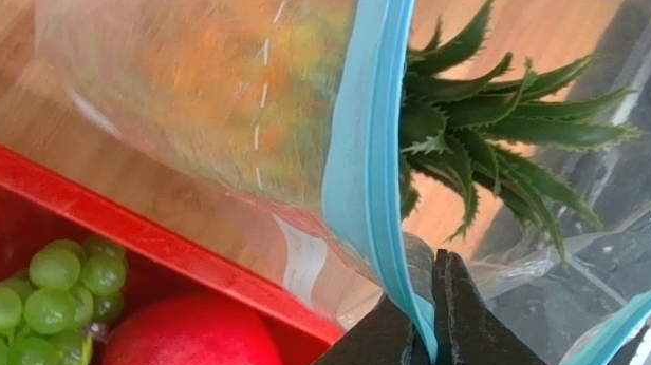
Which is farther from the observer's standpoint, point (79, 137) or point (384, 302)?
point (79, 137)

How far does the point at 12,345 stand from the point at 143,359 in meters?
0.050

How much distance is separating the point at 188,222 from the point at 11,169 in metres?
0.111

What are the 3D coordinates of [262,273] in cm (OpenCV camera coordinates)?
(-3.0, 4.7, 35.9)

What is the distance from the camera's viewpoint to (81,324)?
0.306 m

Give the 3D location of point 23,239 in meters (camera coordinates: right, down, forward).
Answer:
(-0.134, 0.026, 0.335)

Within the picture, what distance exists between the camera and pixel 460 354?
0.289ft

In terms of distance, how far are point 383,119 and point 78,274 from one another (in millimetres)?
233

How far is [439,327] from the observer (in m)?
0.100

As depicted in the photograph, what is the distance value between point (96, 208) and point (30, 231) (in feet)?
0.216

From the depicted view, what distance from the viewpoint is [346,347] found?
0.306 ft

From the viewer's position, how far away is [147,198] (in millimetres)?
365

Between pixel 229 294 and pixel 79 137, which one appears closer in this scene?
pixel 229 294

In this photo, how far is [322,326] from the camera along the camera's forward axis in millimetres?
316

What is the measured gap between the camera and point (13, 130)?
0.345m

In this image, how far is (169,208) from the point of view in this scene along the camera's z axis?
369 mm
